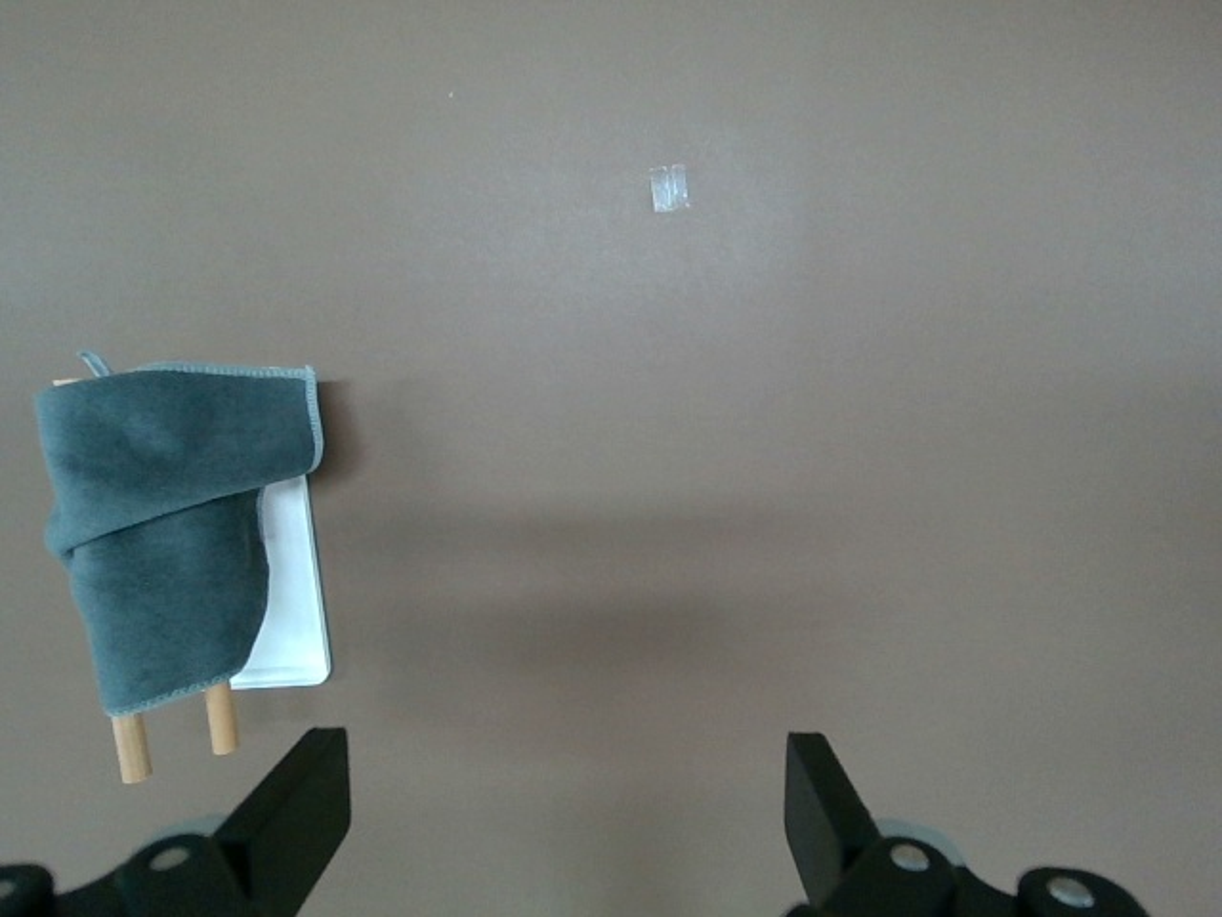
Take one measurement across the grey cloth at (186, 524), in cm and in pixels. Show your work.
Actual size ≈ 19.5 cm
Endpoints: (174, 364), (199, 688)
Size in pixels = √((199 - 174)² + (688 - 364)²) = 325 px
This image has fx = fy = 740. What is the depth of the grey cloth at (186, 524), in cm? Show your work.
Depth = focal length × actual size / size in pixels = 740 × 19.5 / 325 = 44.4 cm
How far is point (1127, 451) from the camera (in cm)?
54.0
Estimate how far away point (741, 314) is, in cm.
52.4
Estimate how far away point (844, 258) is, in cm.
51.8
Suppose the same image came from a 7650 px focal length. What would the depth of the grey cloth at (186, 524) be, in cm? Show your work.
Depth = focal length × actual size / size in pixels = 7650 × 19.5 / 325 = 459.0 cm
